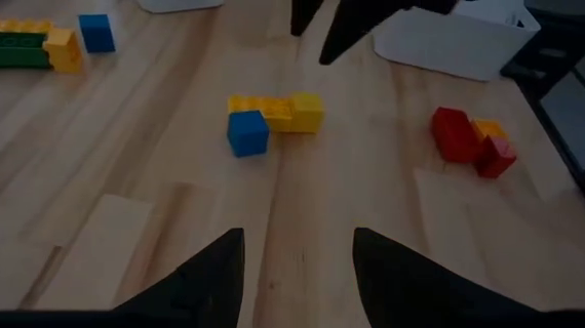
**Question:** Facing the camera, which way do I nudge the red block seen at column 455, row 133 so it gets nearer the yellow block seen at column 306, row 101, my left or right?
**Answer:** Right

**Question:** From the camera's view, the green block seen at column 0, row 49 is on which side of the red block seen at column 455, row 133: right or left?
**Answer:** Left

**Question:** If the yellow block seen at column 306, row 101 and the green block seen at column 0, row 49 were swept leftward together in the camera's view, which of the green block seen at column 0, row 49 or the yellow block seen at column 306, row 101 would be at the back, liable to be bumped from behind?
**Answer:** The yellow block

